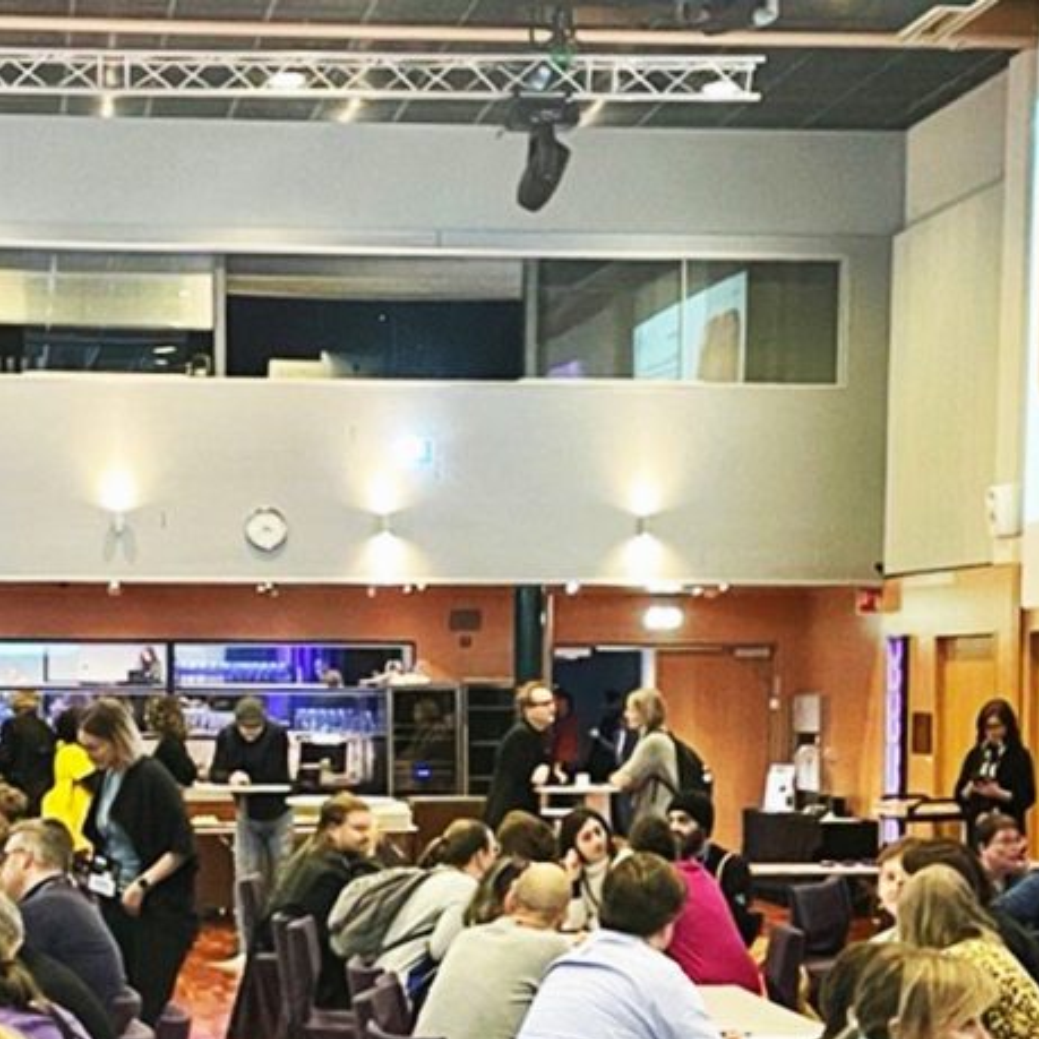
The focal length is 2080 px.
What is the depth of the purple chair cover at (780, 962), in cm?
780.5
